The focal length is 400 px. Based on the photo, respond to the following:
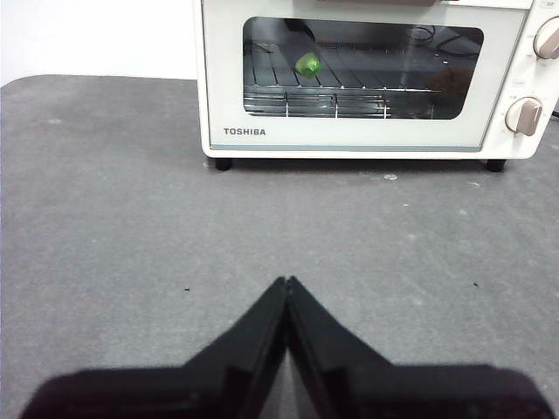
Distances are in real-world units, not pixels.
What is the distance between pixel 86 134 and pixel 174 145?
11.3cm

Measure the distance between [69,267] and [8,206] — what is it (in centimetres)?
11.6

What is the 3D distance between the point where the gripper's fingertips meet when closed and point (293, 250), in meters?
0.195

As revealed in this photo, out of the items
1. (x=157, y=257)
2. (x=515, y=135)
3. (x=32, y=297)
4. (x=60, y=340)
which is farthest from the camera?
(x=515, y=135)

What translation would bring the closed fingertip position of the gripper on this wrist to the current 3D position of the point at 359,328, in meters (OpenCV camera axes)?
(0.049, 0.053, 0.133)

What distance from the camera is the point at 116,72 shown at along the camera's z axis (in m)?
0.705

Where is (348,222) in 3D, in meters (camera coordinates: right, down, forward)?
(0.057, 0.011, 0.366)

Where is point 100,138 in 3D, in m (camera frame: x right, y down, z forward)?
(-0.228, -0.088, 0.487)

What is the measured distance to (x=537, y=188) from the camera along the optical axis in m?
0.441

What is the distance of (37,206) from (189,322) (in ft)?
0.670

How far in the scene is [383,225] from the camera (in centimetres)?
36.5

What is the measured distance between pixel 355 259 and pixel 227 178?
17.1 centimetres

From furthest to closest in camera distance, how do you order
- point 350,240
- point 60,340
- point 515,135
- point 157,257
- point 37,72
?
point 37,72
point 515,135
point 350,240
point 157,257
point 60,340

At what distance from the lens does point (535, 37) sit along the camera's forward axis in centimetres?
36.5

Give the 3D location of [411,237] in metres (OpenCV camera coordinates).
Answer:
(0.111, 0.025, 0.352)

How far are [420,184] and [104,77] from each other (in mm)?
570

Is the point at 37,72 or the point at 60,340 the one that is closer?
the point at 60,340

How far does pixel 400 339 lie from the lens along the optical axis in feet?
0.856

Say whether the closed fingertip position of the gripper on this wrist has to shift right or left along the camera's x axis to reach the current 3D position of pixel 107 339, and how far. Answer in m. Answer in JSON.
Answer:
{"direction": "left", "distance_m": 0.111}

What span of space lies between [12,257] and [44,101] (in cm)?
36.6

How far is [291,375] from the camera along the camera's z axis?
23.5 cm

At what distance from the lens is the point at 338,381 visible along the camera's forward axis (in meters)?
0.059

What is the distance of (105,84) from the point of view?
662 mm

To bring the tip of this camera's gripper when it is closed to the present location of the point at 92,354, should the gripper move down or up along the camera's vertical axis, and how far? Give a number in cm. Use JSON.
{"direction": "down", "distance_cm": 6.0}

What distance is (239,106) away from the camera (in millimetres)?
379

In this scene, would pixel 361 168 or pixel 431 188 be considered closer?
pixel 431 188

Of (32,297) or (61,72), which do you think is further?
(61,72)
